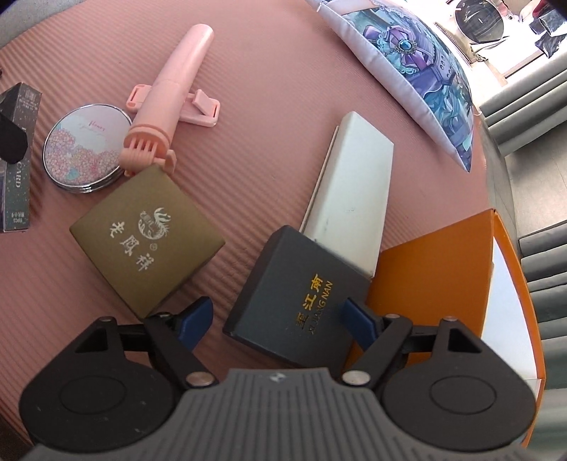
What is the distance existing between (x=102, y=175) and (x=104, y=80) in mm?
111

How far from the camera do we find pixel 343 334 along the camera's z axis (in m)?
0.157

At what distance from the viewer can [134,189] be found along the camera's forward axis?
118 mm

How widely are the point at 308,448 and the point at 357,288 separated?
0.471 feet

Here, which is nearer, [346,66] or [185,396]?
[185,396]

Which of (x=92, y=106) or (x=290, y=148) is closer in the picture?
(x=92, y=106)

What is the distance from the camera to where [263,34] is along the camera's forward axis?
26.7 centimetres

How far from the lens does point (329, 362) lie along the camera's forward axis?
0.148 meters

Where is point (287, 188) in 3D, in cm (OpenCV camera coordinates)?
(0.7, -4.0, 21.2)

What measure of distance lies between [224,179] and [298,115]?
4.40 inches

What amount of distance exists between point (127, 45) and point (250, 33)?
0.151 meters

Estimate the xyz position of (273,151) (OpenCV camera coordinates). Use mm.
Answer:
(-5, -73, 216)

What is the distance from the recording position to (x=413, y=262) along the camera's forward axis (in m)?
0.181

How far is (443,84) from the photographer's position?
0.267 meters

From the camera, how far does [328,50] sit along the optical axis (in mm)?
317

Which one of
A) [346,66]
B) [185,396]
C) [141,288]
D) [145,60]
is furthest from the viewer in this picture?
[346,66]

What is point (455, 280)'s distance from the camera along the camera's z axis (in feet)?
0.430

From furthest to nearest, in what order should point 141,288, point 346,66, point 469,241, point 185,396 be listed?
point 346,66, point 469,241, point 141,288, point 185,396

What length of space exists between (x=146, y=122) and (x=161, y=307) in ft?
0.361

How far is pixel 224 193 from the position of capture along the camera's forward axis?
187 mm

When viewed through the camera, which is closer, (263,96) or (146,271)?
(146,271)

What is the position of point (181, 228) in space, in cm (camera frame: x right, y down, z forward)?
(-4.7, -0.5, 12.3)

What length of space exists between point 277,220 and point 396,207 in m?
0.149
